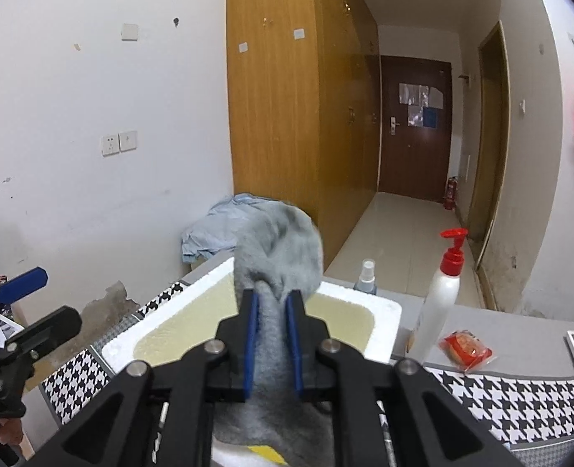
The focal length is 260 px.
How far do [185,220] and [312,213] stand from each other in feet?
2.354

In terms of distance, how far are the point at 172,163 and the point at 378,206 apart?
261.0 centimetres

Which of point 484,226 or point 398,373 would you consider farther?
point 484,226

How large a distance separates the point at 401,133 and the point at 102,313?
3.783 metres

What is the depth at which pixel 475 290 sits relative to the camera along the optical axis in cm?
150.8

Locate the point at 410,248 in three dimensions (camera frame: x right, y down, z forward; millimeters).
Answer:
(1125, 137, 2127)

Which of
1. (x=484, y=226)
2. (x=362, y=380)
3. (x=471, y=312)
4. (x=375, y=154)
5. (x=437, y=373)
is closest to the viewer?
(x=362, y=380)

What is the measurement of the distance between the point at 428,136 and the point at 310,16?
274.6 cm

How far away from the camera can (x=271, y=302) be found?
114mm

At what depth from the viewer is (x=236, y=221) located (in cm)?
135.4

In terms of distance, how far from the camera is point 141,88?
0.878 meters

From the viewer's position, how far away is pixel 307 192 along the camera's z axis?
1422 mm

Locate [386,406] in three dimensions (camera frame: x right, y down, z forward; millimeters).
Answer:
(33, 55, 64)

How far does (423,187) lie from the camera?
3302 millimetres

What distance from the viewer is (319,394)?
0.067 m

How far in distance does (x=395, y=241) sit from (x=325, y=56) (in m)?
1.705

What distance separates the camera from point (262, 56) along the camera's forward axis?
118.5cm

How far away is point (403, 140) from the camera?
125.48 inches

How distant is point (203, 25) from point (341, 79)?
94.5 centimetres

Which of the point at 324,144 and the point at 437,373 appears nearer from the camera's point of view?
the point at 437,373

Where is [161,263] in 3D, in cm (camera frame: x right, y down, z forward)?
(-65.6, 15.7, 122.1)

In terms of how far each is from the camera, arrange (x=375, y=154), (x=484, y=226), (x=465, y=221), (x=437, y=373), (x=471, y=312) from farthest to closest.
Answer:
(x=375, y=154), (x=465, y=221), (x=484, y=226), (x=471, y=312), (x=437, y=373)

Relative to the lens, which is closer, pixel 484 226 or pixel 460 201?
pixel 484 226
